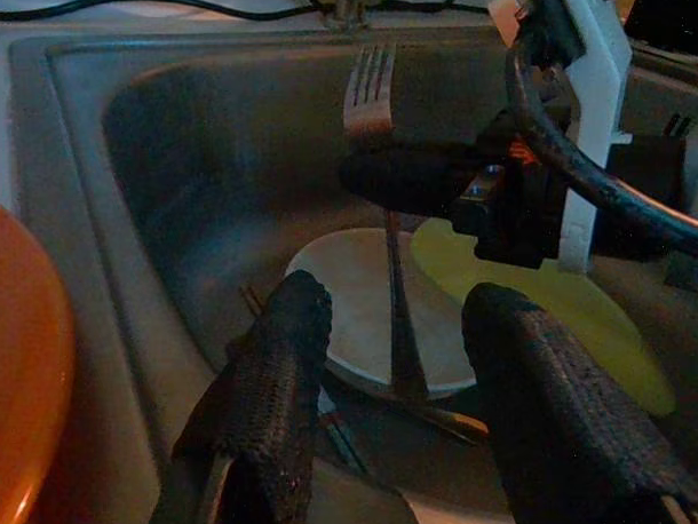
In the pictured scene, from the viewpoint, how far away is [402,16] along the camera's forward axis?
45.2cm

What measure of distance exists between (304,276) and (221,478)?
0.051 m

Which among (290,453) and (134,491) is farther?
(134,491)

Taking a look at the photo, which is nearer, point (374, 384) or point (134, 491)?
point (134, 491)

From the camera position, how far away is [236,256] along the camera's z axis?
38.2 cm

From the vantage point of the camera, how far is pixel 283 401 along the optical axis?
0.065m

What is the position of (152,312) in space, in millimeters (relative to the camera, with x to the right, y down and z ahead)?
(-52, 14, 121)

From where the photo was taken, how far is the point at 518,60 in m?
0.121

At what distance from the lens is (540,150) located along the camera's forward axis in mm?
110

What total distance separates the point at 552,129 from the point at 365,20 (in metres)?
0.364

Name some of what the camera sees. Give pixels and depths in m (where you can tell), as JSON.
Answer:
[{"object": "white plate", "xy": [351, 310], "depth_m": 0.323}, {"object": "green plate", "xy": [556, 298]}]

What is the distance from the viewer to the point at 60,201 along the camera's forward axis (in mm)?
162

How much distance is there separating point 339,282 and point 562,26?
0.239 metres

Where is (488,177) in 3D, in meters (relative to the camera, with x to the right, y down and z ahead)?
(0.049, -0.030, 0.164)

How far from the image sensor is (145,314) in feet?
0.396

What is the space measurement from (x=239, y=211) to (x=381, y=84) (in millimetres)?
217

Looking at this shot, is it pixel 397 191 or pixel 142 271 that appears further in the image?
pixel 397 191

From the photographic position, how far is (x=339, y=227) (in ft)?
1.398
